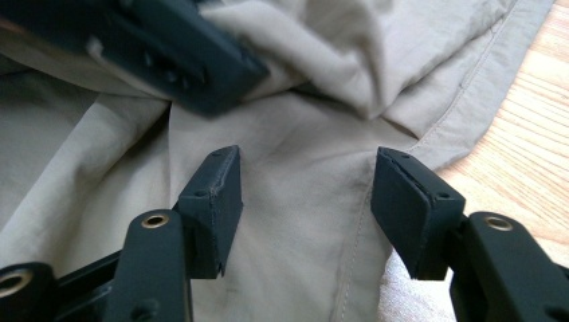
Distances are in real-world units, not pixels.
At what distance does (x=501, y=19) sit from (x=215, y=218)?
18.6 centimetres

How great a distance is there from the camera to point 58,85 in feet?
0.388

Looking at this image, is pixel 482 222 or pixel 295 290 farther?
pixel 295 290

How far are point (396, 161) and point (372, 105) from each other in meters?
0.034

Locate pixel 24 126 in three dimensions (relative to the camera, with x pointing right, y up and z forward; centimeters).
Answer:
(-9.8, 1.3, 11.0)

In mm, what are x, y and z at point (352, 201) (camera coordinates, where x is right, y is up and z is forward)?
(22, -13, 92)

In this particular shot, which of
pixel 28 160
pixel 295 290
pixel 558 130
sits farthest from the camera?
pixel 558 130

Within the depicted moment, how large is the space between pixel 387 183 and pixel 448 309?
38mm

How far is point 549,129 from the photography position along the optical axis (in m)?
0.129

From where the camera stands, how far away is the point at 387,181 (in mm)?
83

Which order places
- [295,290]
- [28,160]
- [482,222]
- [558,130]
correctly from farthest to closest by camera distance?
[558,130], [28,160], [295,290], [482,222]

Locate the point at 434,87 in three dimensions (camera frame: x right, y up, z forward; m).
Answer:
(0.061, 0.030, 0.118)

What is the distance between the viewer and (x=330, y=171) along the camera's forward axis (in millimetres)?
97

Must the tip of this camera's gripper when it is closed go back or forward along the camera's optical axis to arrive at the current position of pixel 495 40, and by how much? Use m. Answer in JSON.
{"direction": "forward", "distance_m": 0.031}

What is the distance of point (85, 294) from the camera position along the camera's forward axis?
0.195 ft

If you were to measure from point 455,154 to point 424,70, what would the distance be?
0.038 metres

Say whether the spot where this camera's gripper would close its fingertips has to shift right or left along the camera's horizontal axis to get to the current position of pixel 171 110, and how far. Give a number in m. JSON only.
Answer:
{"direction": "left", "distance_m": 0.050}

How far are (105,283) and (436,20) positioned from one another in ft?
0.545

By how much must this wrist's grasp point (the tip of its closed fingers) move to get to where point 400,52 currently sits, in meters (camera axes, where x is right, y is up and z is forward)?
(0.040, 0.052, 0.010)

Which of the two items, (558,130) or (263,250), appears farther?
(558,130)

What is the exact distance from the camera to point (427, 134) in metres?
0.105

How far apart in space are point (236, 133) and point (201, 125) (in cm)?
1.3

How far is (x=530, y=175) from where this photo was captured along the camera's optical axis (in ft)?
0.384

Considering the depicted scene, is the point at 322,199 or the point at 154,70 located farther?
the point at 322,199

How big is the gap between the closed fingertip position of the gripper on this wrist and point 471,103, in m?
0.072

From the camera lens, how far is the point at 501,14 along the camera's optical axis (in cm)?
15.8

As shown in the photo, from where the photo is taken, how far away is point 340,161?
9.9 centimetres
